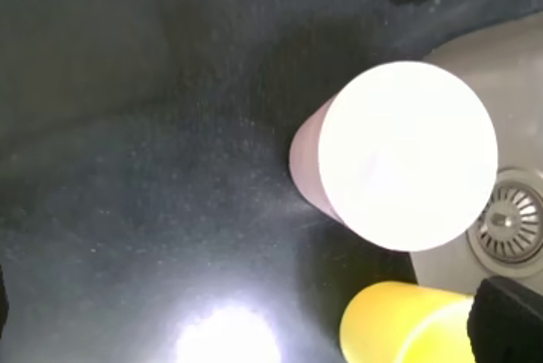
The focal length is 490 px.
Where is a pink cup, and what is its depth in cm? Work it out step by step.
Position in the image: (405, 154)
Opposite edges: (340, 222), (472, 89)
Apparent size = √((472 − 340)² + (222 − 89)²) = 187 px
True size ≈ 7.8 cm
Depth = focal length × true size / apparent size = 490 × 7.8 / 187 = 20.4 cm
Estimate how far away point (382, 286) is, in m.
0.270
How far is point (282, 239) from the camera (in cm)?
28.0
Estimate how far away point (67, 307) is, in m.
0.260
